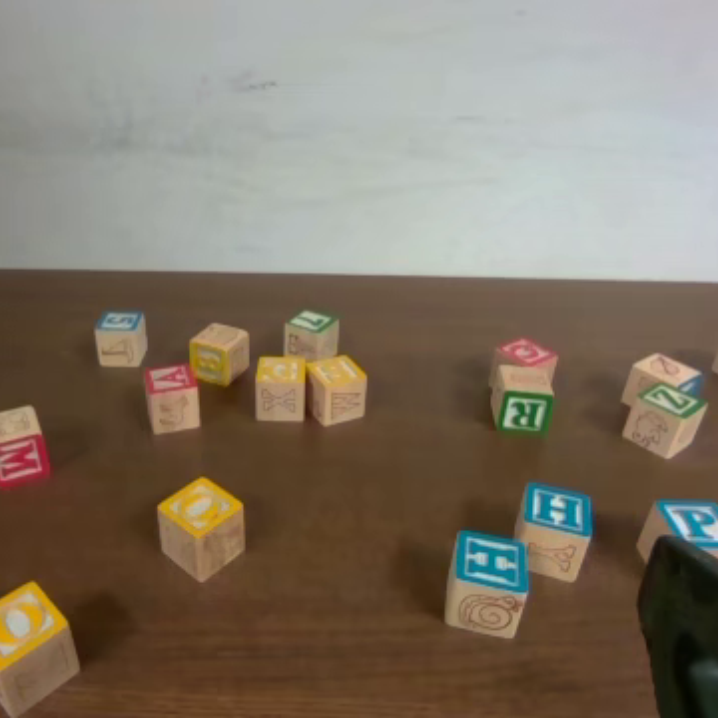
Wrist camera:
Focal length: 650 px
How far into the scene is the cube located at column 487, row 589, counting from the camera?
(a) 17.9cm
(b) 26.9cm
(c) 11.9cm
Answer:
(b) 26.9cm
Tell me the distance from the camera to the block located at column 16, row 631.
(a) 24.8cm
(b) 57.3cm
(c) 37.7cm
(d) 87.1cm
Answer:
(a) 24.8cm
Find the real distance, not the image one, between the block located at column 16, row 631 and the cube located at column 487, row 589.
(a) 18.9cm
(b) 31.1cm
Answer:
(a) 18.9cm
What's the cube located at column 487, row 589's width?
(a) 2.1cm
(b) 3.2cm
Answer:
(b) 3.2cm
